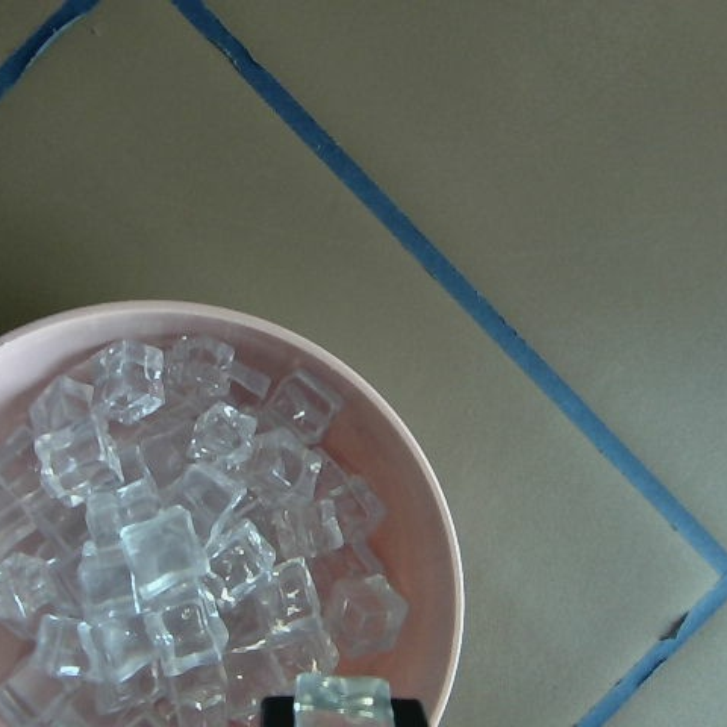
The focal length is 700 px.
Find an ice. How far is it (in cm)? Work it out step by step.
Location: (365, 612)
Endpoints: (326, 622), (407, 606)
Span in pixels = sqrt((407 - 326)^2 + (622 - 606)^2) = 83 px
Physical span ≈ 3.2 cm
Distance = focal length * physical span / span in pixels = 700 * 3.2 / 83 = 27.0 cm
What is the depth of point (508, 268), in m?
0.326
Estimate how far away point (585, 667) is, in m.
0.343
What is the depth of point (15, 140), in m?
0.307
